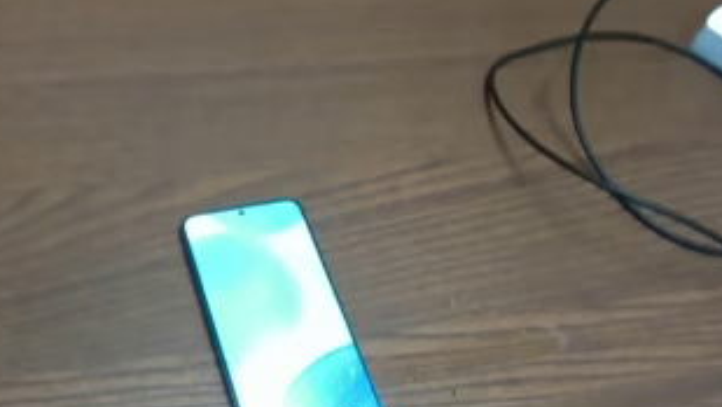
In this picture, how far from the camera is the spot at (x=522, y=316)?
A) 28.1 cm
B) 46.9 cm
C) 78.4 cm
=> B) 46.9 cm
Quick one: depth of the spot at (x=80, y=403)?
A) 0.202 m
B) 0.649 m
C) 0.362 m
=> C) 0.362 m
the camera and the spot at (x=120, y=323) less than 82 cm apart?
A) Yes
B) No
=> A) Yes
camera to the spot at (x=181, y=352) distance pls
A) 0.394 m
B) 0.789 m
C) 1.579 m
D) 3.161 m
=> A) 0.394 m
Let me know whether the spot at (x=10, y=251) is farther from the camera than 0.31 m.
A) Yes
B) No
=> A) Yes
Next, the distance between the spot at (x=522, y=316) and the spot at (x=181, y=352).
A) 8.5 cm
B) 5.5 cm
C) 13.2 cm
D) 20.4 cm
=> D) 20.4 cm
